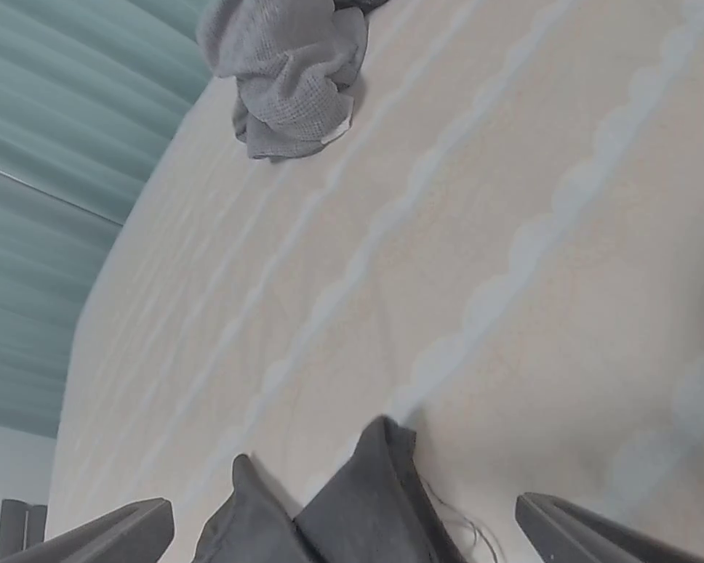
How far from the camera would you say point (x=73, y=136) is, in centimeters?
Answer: 120.1 cm
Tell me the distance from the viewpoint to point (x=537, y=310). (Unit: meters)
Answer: 0.126 m
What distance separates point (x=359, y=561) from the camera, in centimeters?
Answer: 11.7 cm
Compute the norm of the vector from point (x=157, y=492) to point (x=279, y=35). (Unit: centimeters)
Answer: 38.9 cm
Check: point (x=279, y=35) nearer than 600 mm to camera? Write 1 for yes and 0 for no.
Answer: 1
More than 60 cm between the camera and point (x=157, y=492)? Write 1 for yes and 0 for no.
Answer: 0
